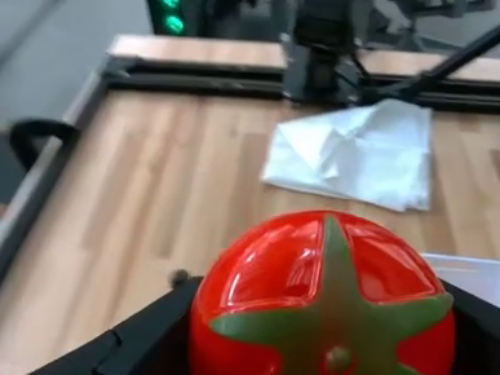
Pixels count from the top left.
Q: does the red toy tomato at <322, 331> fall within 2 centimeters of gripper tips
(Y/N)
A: N
